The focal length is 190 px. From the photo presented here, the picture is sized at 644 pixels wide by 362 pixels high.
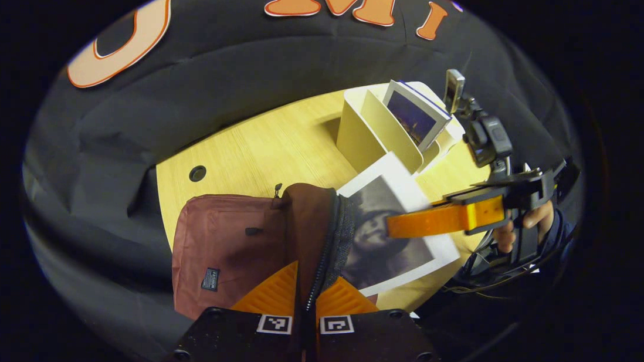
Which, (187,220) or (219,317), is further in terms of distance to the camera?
(187,220)

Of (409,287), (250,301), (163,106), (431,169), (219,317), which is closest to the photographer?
(219,317)

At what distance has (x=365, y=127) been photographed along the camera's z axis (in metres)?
0.363

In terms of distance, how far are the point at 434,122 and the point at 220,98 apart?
49.7cm

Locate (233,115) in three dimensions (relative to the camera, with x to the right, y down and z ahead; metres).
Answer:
(-0.251, -0.224, 0.477)

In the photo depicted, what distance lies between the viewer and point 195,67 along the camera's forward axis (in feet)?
0.831

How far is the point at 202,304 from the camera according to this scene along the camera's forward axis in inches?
7.92

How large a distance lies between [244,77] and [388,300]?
68.7 cm

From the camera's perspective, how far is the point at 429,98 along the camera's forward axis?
458 millimetres

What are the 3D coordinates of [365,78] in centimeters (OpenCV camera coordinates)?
(17.4, -43.4, 59.6)

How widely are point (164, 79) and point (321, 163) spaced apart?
0.458 m

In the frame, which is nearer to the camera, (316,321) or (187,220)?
(316,321)

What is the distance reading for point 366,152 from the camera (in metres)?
0.412

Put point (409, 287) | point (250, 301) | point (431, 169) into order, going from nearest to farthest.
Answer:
point (250, 301) → point (409, 287) → point (431, 169)

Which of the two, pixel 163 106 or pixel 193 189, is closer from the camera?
pixel 163 106

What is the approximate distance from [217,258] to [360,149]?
39.8 cm

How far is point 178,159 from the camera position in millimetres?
469

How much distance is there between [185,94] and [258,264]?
1.447 ft

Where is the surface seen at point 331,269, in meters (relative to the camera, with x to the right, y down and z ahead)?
(0.007, 0.063, 0.107)

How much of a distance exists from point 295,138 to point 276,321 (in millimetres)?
522

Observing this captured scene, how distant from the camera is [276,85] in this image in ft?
1.472

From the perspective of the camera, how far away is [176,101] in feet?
0.980

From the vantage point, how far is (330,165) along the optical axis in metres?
0.496
